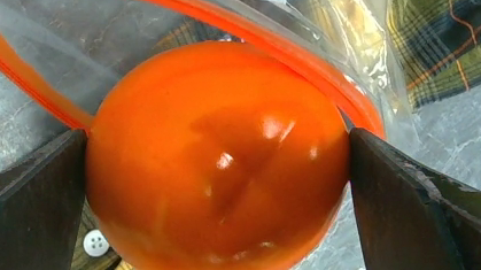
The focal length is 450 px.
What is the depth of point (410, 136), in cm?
29.2
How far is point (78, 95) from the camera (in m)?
0.222
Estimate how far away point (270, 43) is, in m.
0.132
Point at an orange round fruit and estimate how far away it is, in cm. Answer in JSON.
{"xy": [216, 170], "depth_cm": 11.7}
